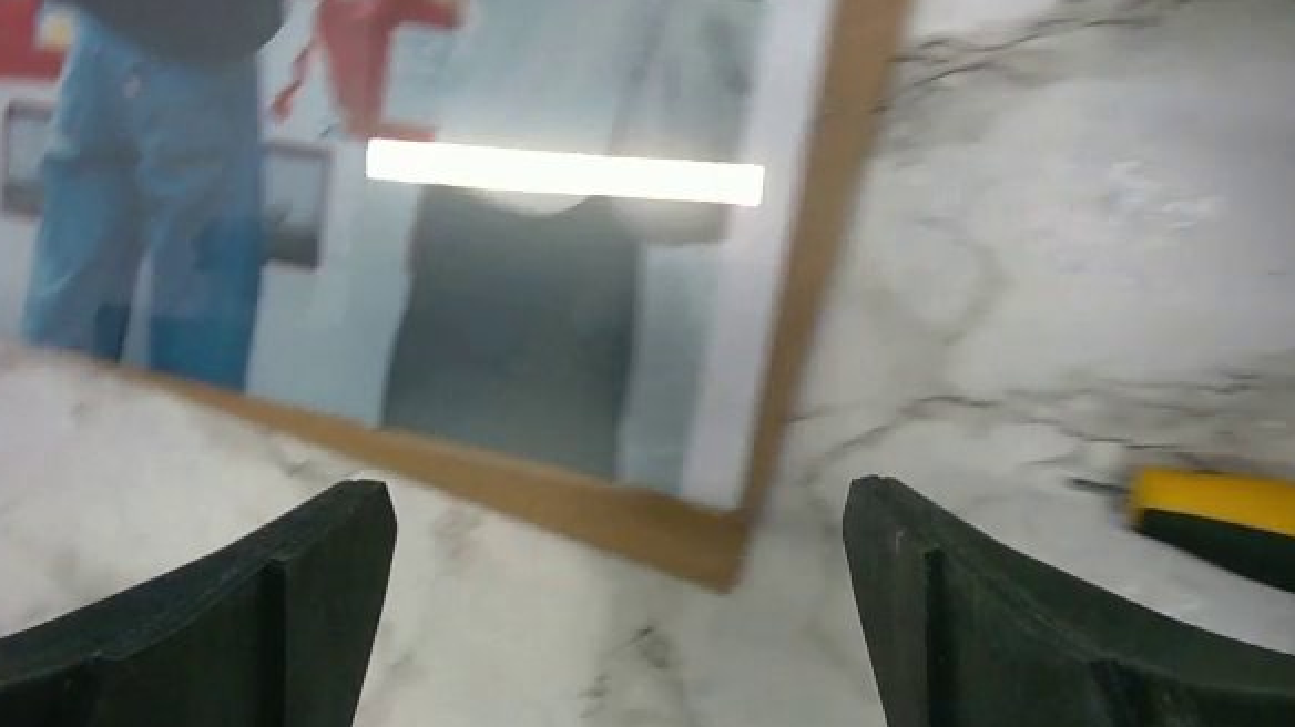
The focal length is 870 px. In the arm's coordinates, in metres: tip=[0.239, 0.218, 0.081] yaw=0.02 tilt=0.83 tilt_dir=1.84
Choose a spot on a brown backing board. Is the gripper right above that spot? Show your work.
Brown backing board: pixel (688, 541)
Where the gripper would land: (697, 449)
Gap right in the image ≈ -0.003 m
Gap up in the image ≈ -0.023 m
Image right, in the arm's axes = (cos(yaw), sin(yaw)) = (cos(0.02), sin(0.02)) = (1.000, 0.020)
Image up, in the arm's axes = (-sin(yaw), cos(yaw)) = (-0.020, 1.000)
Move = gap right × image right + gap up × image up = -0.003 × (1.000, 0.020) + (-0.023) × (-0.020, 1.000) = (-0.003, -0.023) m
New position = tip + move = (0.239, 0.218) + (-0.003, -0.023) = (0.236, 0.195) m
Distance to move = √((-0.003)² + (-0.023)²) = 0.023 m
Lined up (within 0.02 m)? 0.023 ≥ 0.02, so no
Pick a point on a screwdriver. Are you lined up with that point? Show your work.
Screwdriver: pixel (1280, 535)
Where the gripper would land: (697, 449)
Gap right in the image ≈ 0.120 m
Gap up in the image ≈ -0.012 m
Image right, in the arm's axes = (cos(yaw), sin(yaw)) = (cos(0.02), sin(0.02)) = (1.000, 0.020)
Image up, in the arm's axes = (-sin(yaw), cos(yaw)) = (-0.020, 1.000)
Move = gap right × image right + gap up × image up = 0.120 × (1.000, 0.020) + (-0.012) × (-0.020, 1.000) = (0.120, -0.010) m
New position = tip + move = (0.239, 0.218) + (0.120, -0.010) = (0.359, 0.208) m
Distance to move = √(0.120² + (-0.010)²) = 0.120 m
Lined up (within 0.02 m)? 0.120 ≥ 0.02, so no
